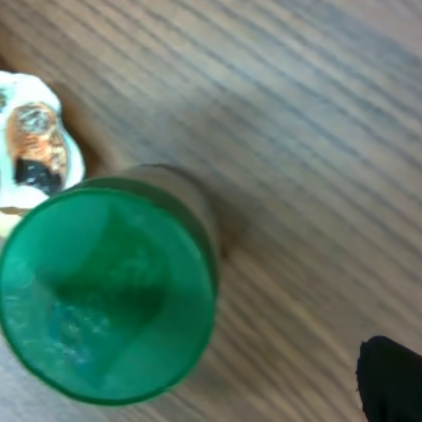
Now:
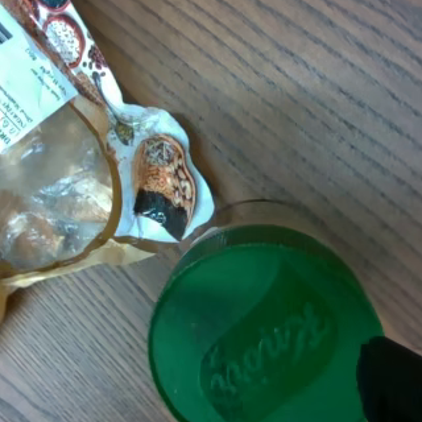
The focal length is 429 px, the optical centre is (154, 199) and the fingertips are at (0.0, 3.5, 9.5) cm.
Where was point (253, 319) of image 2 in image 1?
[90, 264]
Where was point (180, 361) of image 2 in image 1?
[25, 311]
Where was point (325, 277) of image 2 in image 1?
[155, 218]
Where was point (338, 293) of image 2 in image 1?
[170, 234]
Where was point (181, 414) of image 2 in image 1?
[33, 366]
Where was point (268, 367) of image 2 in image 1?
[108, 309]
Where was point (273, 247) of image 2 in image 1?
[100, 191]
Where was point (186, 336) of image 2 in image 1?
[29, 284]
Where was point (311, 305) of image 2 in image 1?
[143, 246]
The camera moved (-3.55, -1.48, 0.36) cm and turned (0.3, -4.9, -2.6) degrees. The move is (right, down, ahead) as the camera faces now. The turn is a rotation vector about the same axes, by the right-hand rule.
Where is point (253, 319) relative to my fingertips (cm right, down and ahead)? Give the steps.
In image 1: (90, 264)
Lens distortion: small
Corrected for the turn = (90, 264) rotated by (-0.3, 4.9, 2.6) degrees = (124, 264)
Disparity in x = 124 - 253 = -129 px
Pixels from centre = 124 - 154 = -30 px
Depth = (focal length * move right - pixels from centre * move ahead) / disparity = (429 * (-3.55) - (-30) * 0.36) / (-129) = (-1522.95 - (-10.8)) / (-129) = -1512.15 / (-129) = 11.7 cm
Right of the camera = (x - centre x) * depth / focal length = (253 - 154) * 11.7 / 429 = 2.7 cm
Down from the camera = (y - centre y) * depth / focal length = (319 - 199) * 11.7 / 429 = 3.3 cm
From the fingertips = (right, down, depth) - fingertips = (2.7, 3.3, 11.7) - (0.0, 3.5, 9.5) = (2.7, -0.2, 2.2) cm
Between the fingers? no
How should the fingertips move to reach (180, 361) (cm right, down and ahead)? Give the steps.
In image 1: (25, 311)
Lens distortion: small
Corrected for the turn = (25, 311) rotated by (-0.3, 4.9, 2.6) degrees = (59, 306)
Disparity in x = 59 - 180 = -121 px
Pixels from centre = 59 - 154 = -95 px
Depth = (focal length * move right - pixels from centre * move ahead) / disparity = (429 * (-3.55) - (-95) * 0.36) / (-121) = (-1522.95 - (-34.2)) / (-121) = -1488.75 / (-121) = 12.3 cm
Right of the camera = (x - centre x) * depth / focal length = (180 - 154) * 12.3 / 429 = 0.7 cm
Down from the camera = (y - centre y) * depth / focal length = (361 - 199) * 12.3 / 429 = 4.6 cm
From the fingertips = (right, down, depth) - fingertips = (0.7, 4.6, 12.3) - (0.0, 3.5, 9.5) = (0.7, 1.1, 2.8) cm
Between the fingers? no
